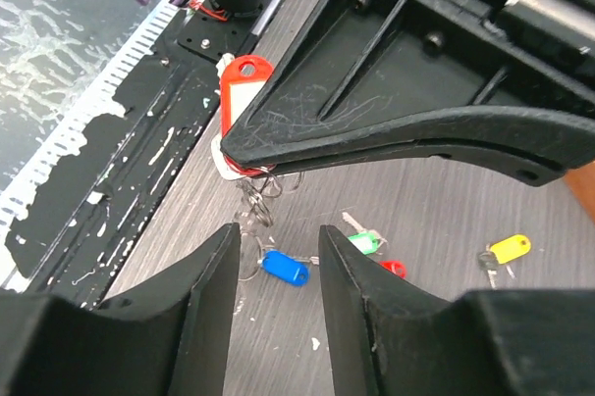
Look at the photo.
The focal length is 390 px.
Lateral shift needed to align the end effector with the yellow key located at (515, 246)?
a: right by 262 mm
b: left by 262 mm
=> a
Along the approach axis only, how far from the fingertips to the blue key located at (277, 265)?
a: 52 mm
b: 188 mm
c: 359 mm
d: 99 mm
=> d
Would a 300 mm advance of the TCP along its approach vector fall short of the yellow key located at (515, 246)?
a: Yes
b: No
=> b
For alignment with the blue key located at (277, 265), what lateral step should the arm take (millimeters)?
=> left by 5 mm
